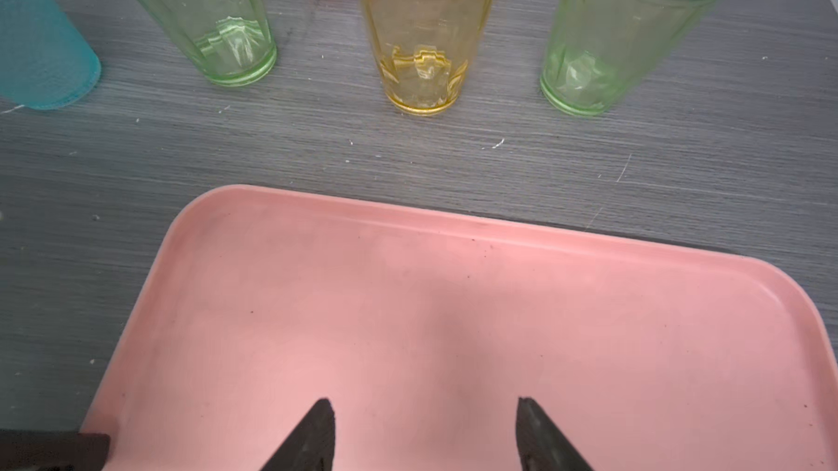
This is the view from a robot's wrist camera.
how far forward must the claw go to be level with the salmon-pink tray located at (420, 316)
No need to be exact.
The salmon-pink tray: 0.08 meters.
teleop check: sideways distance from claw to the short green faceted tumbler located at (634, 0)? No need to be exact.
0.11 meters right, approximately.
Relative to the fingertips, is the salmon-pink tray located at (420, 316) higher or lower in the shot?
In the shot, the salmon-pink tray located at (420, 316) appears higher than the fingertips.
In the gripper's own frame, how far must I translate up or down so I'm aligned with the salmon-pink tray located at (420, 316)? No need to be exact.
Move the gripper 0.03 meters down.
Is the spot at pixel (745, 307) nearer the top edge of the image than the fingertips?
Yes.
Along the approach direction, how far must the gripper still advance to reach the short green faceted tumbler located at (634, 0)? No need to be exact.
0.13 meters.
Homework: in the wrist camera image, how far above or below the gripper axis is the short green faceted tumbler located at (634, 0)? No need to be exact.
0.12 meters up.
